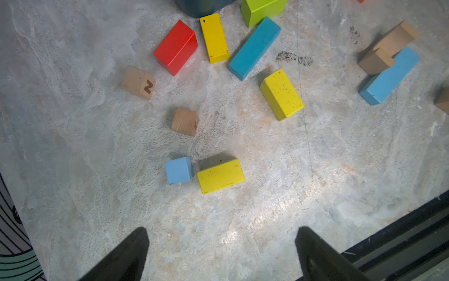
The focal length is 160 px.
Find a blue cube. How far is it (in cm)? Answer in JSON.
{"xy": [179, 170], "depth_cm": 20.5}
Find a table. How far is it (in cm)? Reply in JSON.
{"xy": [97, 206], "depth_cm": 23.3}
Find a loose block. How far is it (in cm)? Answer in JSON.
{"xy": [220, 176], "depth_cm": 20.4}
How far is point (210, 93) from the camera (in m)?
0.24
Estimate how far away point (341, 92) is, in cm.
23.8
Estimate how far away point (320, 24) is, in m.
0.24
